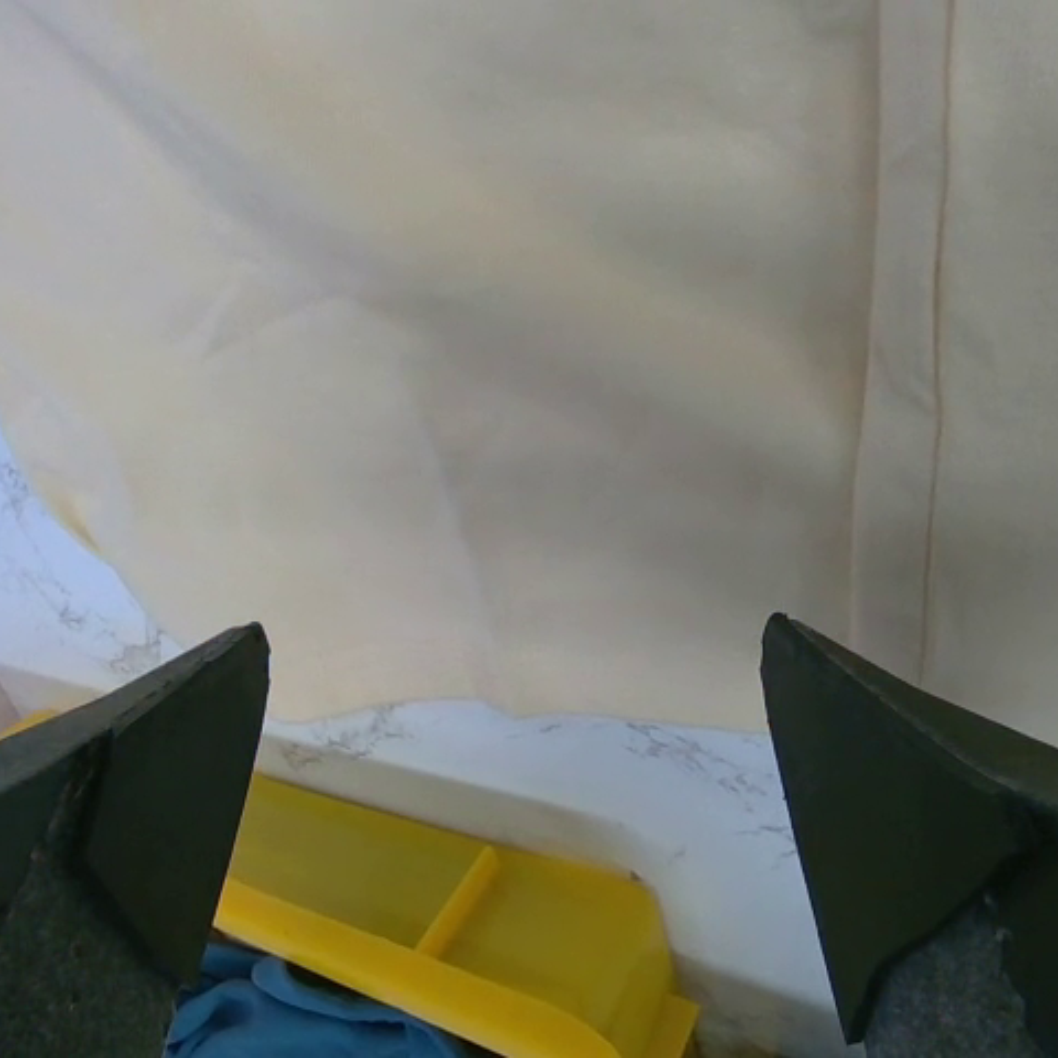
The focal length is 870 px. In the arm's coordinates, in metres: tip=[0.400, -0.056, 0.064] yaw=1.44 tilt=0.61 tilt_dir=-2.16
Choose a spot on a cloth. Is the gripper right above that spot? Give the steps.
Cloth: pixel (247, 1012)
Going straight down, the gripper lands at: (640, 501)
Offset right in the picture ≈ -0.086 m
Offset up in the picture ≈ -0.186 m
Picture right, in the arm's axes = (cos(yaw), sin(yaw)) = (cos(1.44), sin(1.44)) = (0.130, 0.991)
Picture up, in the arm's axes = (-sin(yaw), cos(yaw)) = (-0.991, 0.130)
Move = offset right × picture right + offset up × picture up = -0.086 × (0.130, 0.991) + (-0.186) × (-0.991, 0.130) = (0.173, -0.109) m
Target = tip + move = (0.400, -0.056) + (0.173, -0.109) = (0.573, -0.165) m
Distance to move = √(0.173² + (-0.109)²) = 0.204 m
Lined up (within 0.02 m)? 0.204 ≥ 0.02, so no
